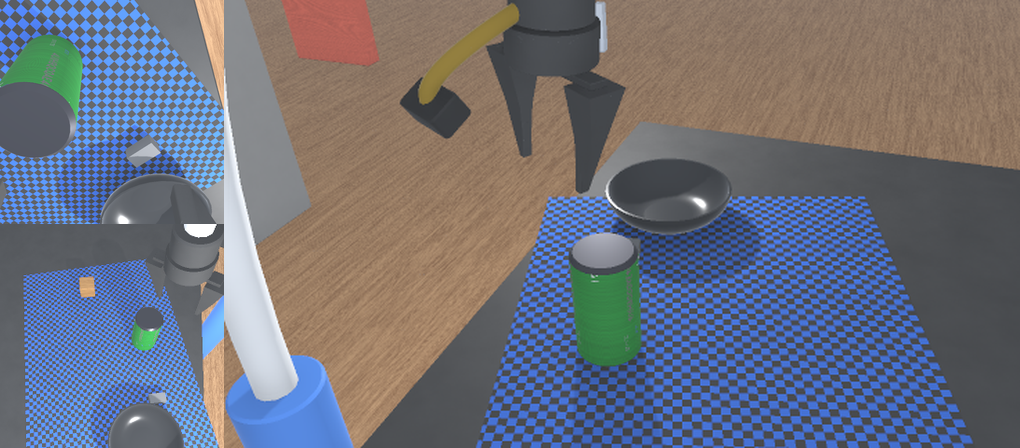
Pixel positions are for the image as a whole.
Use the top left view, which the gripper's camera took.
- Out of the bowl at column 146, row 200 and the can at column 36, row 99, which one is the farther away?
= bowl
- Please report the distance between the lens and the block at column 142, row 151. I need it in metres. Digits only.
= 0.340
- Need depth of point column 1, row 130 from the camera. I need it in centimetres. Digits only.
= 18.7
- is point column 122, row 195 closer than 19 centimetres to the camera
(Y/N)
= N
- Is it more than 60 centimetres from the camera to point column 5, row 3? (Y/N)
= N
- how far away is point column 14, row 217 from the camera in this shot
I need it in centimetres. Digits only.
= 42.4
